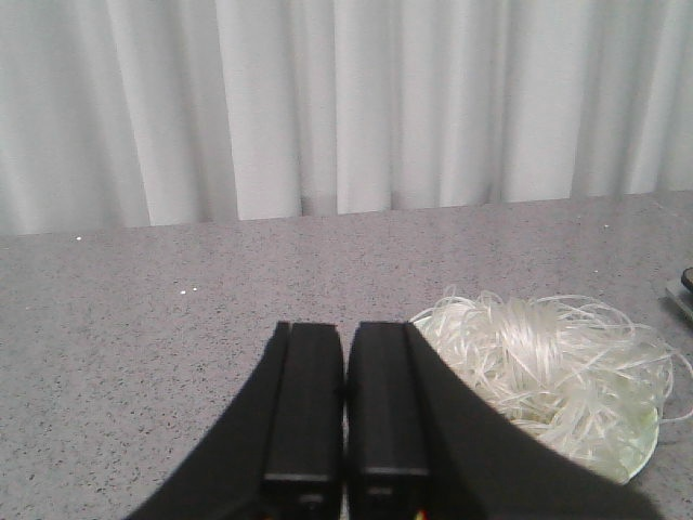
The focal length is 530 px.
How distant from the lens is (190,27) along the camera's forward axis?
62.5cm

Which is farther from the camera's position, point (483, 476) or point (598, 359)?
point (598, 359)

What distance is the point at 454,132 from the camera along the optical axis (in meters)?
0.680

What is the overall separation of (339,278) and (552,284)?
0.209m

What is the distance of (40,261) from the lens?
24.20 inches

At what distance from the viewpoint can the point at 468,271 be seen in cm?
54.8

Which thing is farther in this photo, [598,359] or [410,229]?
[410,229]

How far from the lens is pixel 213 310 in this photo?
1.644 ft

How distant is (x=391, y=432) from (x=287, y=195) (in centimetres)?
63.2

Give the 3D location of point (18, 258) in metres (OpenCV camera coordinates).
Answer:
(-0.382, 0.026, 0.623)

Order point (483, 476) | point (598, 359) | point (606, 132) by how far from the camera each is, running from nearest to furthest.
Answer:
point (483, 476)
point (598, 359)
point (606, 132)

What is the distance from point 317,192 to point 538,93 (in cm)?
31.2

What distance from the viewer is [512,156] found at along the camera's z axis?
72.0 cm

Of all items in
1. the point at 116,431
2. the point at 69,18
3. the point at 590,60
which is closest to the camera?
the point at 116,431

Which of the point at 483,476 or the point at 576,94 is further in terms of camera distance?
the point at 576,94

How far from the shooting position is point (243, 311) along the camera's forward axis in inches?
19.56

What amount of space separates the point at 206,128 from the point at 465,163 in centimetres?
33.9

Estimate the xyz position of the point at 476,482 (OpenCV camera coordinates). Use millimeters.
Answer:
(15, 29, 63)

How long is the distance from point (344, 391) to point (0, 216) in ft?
2.456

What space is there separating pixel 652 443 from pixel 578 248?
0.992 feet

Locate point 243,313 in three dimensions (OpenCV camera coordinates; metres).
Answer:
(-0.097, 0.072, 0.493)

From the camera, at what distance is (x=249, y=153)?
2.192 ft

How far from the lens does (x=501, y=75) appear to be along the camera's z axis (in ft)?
2.244
